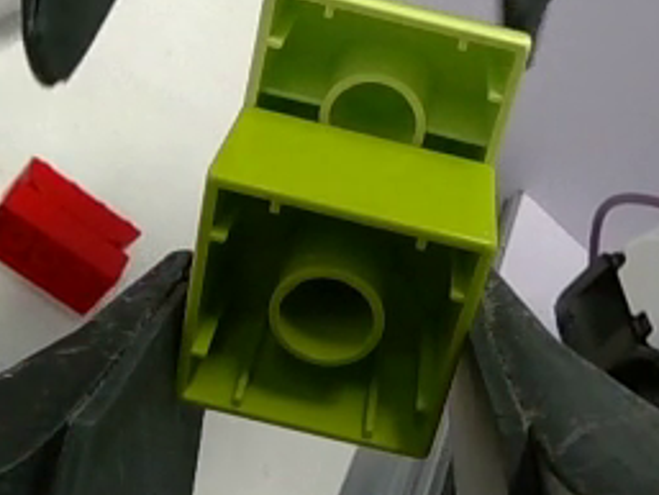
### Which is at a greater distance from the camera, the point at (x=6, y=165) or the point at (x=403, y=193)?
the point at (x=6, y=165)

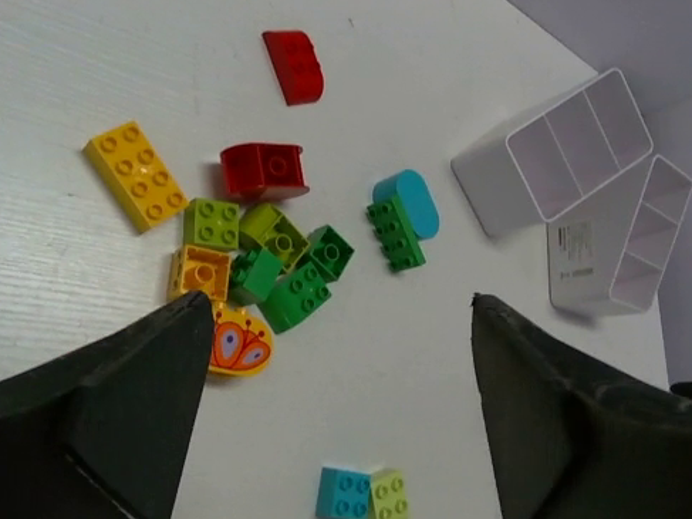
### Which is at a greater distance from the camera, the point at (x=367, y=108) or the point at (x=495, y=34)?
the point at (x=495, y=34)

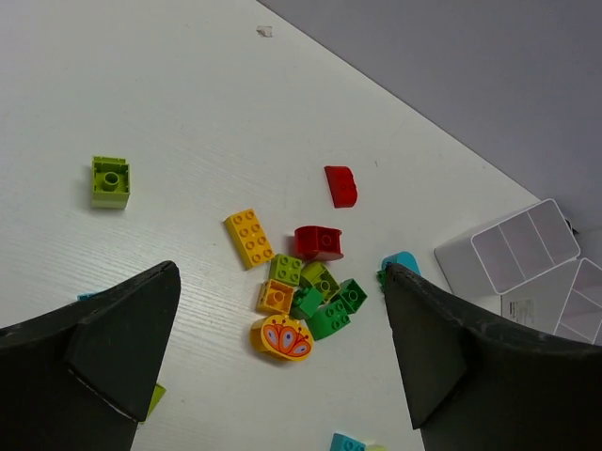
### Which is at a greater distance from the camera, the point at (x=355, y=63) or the point at (x=483, y=163)?
the point at (x=483, y=163)

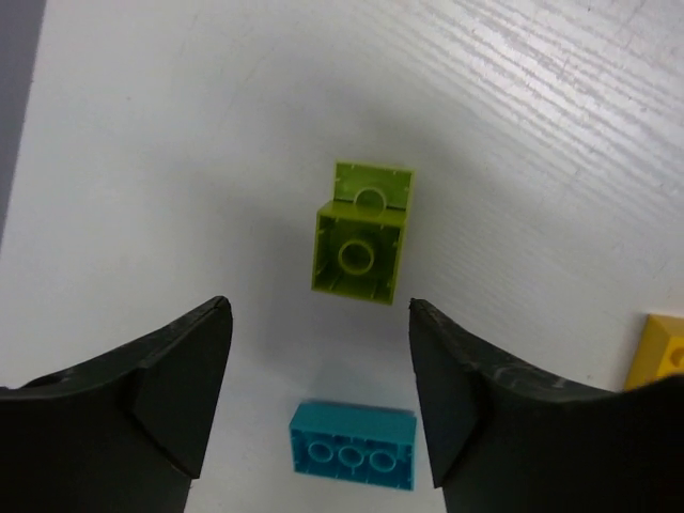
### Which is at a greater distance from the camera, the point at (x=482, y=117) or the point at (x=278, y=392)?
the point at (x=278, y=392)

